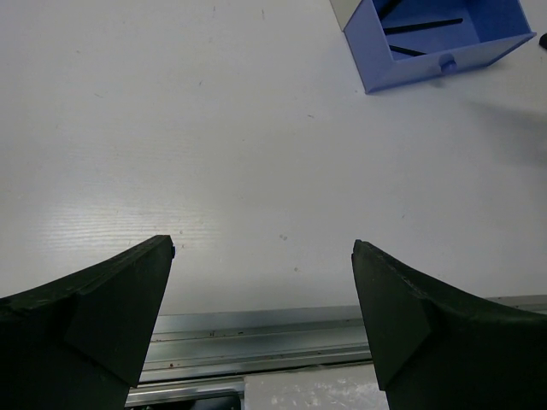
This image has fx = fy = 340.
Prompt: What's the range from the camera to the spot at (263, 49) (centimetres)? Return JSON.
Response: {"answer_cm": 43.2}

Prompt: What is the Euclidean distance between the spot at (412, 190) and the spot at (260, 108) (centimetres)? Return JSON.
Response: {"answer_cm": 22.8}

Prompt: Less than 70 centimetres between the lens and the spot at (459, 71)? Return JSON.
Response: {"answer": true}

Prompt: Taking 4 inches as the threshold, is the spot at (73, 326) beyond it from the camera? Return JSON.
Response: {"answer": false}

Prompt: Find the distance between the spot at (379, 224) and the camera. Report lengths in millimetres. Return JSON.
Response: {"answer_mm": 429}

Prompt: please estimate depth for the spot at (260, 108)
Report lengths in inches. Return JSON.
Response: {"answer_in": 16.5}

